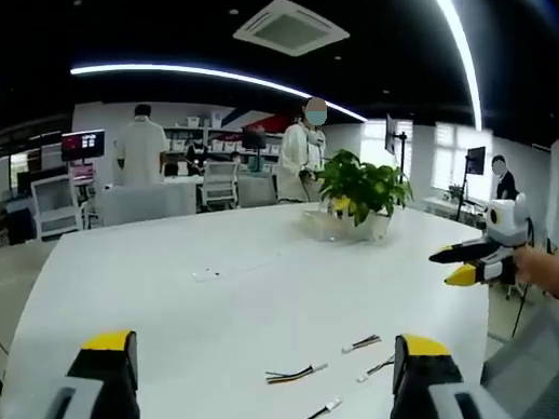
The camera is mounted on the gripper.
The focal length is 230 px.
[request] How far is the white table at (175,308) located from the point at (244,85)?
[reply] Approx. 557.9cm
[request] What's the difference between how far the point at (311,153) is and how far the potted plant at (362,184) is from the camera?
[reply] Approx. 93.7cm
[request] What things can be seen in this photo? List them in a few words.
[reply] Cables, plant, table, people, chairs, screens, shelves
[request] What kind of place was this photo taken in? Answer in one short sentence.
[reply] It was taken in an office or workshop-like room.
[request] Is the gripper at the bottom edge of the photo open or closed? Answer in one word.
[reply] Open
